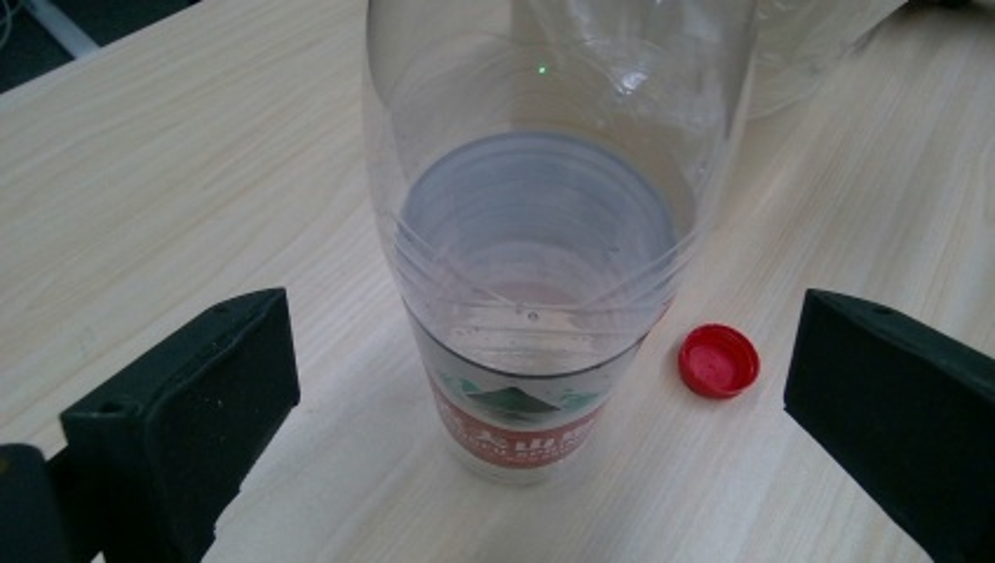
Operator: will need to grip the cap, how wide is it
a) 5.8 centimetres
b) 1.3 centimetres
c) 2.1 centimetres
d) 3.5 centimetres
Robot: d)
